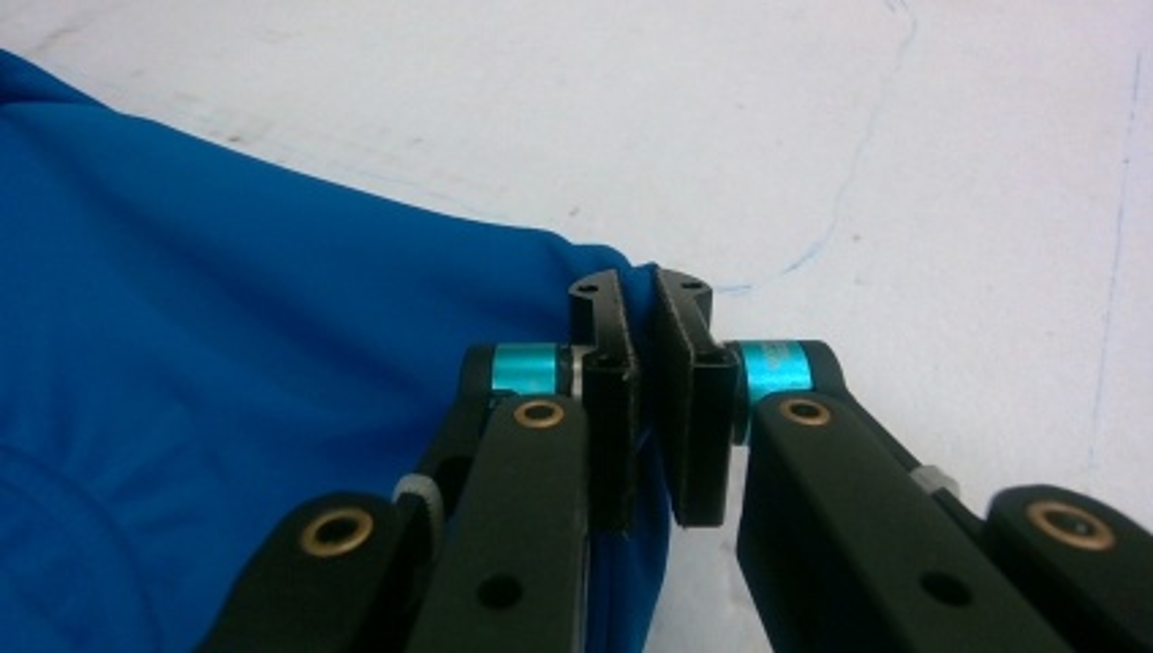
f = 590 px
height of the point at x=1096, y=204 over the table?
Its height is 0.0 in.
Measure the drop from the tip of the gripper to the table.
The tips are 1.7 in up.
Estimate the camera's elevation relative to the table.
The camera is at 5.6 in.
